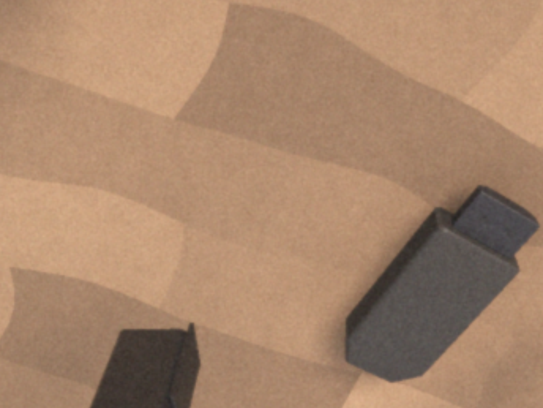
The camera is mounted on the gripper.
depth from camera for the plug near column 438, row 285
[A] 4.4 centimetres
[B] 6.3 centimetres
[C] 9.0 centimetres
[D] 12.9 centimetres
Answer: [D] 12.9 centimetres
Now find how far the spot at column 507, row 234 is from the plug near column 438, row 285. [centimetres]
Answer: 1.6 centimetres
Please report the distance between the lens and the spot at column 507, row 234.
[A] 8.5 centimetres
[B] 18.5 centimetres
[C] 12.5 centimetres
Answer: [C] 12.5 centimetres
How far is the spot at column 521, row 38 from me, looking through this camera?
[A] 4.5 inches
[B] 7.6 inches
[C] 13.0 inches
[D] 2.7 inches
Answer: [A] 4.5 inches
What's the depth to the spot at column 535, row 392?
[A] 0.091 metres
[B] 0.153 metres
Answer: [B] 0.153 metres
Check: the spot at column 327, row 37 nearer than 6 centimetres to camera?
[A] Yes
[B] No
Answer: [B] No
